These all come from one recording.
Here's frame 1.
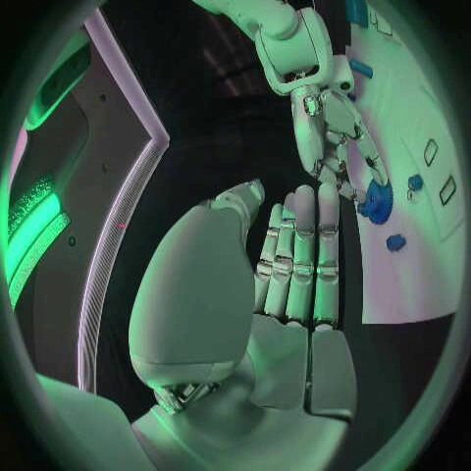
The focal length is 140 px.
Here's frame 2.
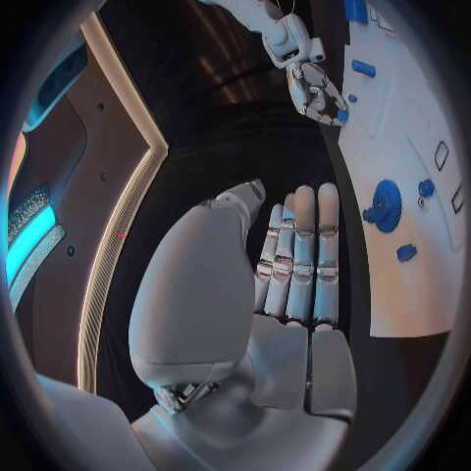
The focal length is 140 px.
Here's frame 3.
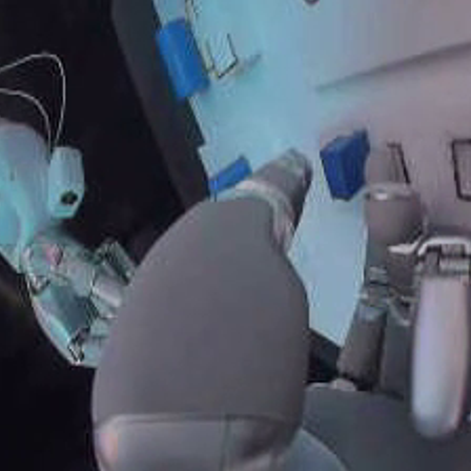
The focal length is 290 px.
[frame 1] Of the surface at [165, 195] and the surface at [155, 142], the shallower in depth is the surface at [165, 195].
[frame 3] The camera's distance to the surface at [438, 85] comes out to 91mm.
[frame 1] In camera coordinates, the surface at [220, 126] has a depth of 1203mm.
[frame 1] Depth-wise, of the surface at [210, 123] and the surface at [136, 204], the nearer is the surface at [136, 204].
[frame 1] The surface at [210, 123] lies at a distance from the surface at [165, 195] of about 829mm.
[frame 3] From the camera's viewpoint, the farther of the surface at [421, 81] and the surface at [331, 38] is the surface at [331, 38].
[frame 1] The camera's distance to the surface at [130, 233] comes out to 1014mm.
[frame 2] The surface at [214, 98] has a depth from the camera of 1075mm.
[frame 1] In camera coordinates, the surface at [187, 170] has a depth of 1079mm.
